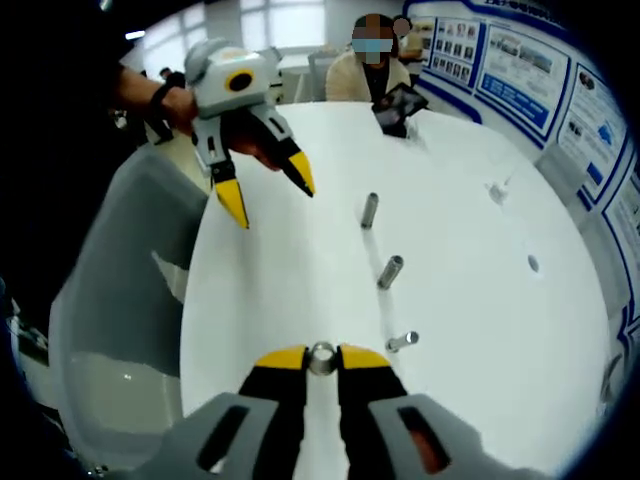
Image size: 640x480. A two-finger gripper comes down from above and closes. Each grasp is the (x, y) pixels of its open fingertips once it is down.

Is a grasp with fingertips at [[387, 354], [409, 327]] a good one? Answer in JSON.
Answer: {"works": true}

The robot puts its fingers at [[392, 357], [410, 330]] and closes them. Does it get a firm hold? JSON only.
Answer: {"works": true}

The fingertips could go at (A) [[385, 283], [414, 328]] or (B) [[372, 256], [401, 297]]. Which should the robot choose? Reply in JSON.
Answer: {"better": "B", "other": "finger_hits_object"}

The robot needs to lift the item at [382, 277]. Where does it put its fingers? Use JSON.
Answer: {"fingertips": [[371, 256], [408, 292]]}

